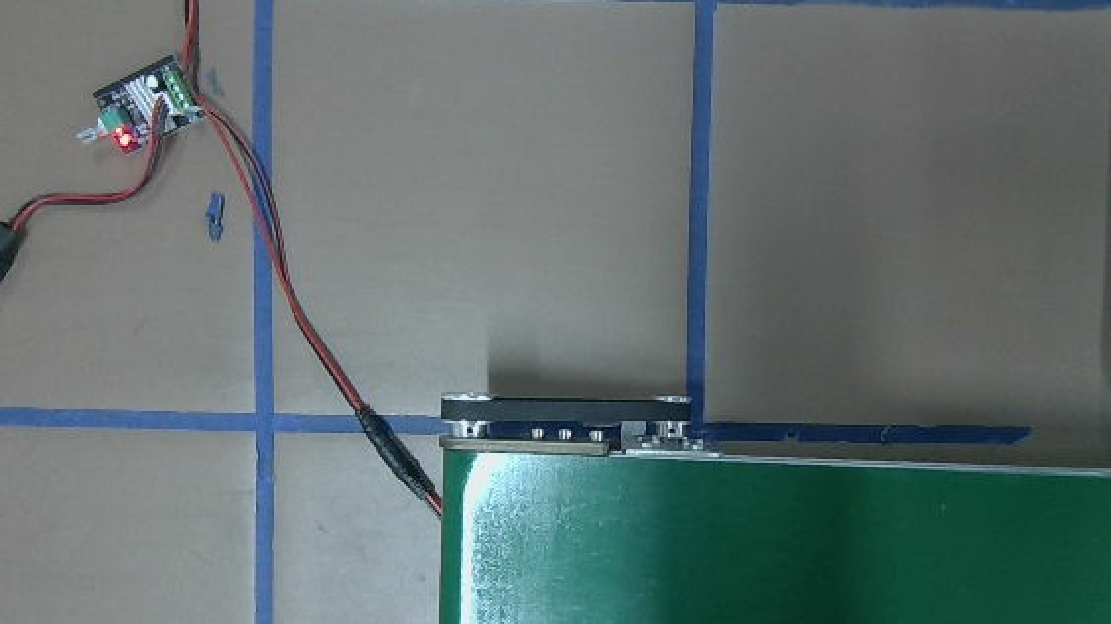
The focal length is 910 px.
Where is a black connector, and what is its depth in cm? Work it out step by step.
Position in the image: (387, 443)
Edges: (360, 409), (430, 497)
Size in pixels = sqrt((430 - 360)**2 + (497 - 409)**2) = 112 px
True size ~ 6.2 cm
Distance from the camera = focal length * true size / size in pixels = 910 * 6.2 / 112 = 50.4 cm
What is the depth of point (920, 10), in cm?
49.7
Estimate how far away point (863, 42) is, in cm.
49.8
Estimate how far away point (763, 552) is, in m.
0.435
